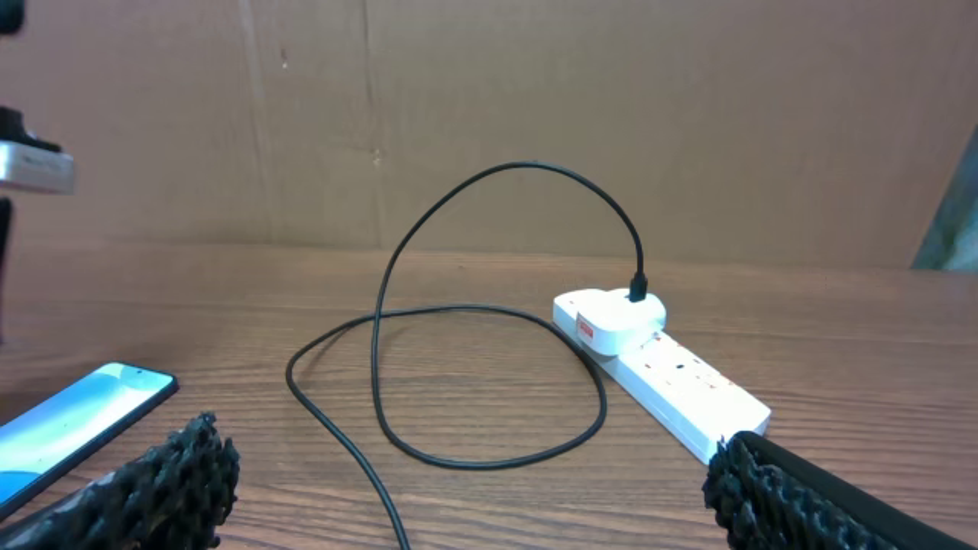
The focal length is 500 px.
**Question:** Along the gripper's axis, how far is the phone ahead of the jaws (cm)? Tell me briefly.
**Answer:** Something like 18.8 centimeters.

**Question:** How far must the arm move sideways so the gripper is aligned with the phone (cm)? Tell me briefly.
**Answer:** From here, 29.1 centimeters left.

